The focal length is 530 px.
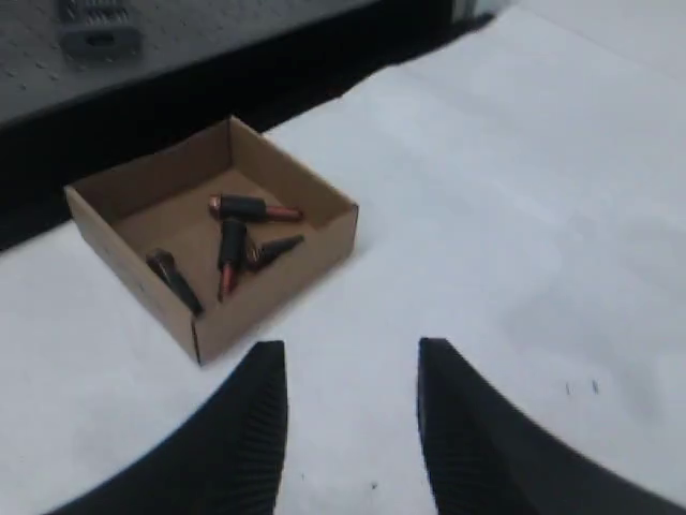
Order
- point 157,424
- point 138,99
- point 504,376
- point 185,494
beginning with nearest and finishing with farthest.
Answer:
point 185,494 → point 157,424 → point 504,376 → point 138,99

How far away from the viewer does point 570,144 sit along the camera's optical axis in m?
0.580

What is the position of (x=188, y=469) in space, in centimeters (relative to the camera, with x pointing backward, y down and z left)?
(-6.9, 3.0, 2.0)

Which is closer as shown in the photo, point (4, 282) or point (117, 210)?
point (4, 282)

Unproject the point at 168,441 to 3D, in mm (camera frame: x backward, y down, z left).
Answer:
(-78, 30, 25)

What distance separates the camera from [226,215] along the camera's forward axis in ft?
1.403

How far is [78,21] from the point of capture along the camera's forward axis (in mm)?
484

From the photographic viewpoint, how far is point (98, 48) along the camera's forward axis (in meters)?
0.486

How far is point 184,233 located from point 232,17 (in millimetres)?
276

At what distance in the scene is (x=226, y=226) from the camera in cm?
41.5

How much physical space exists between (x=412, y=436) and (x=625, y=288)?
0.232 metres

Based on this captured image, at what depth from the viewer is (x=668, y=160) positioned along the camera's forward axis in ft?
1.898

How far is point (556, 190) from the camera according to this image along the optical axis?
0.521 m

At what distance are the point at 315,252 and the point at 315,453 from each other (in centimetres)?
13.5

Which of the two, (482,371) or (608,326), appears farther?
(608,326)

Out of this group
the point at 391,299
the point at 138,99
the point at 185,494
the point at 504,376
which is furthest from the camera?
the point at 138,99

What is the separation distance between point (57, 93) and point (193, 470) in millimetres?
457

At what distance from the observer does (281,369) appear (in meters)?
0.106

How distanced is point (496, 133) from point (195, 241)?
34.7 centimetres

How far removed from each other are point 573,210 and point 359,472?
324 millimetres

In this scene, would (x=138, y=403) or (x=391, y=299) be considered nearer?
(x=138, y=403)

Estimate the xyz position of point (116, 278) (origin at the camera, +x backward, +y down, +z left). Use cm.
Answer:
(-39.2, 3.2, 16.7)

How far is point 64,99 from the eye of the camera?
0.440 meters
